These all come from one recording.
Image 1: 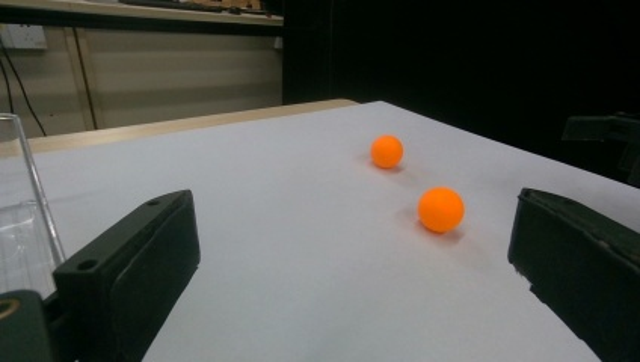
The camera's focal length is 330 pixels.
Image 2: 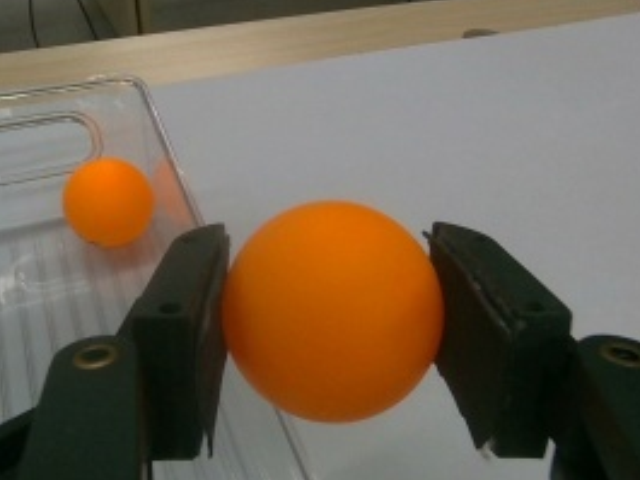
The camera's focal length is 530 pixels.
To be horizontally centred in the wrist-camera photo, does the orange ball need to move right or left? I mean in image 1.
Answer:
left
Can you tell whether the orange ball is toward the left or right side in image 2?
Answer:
left
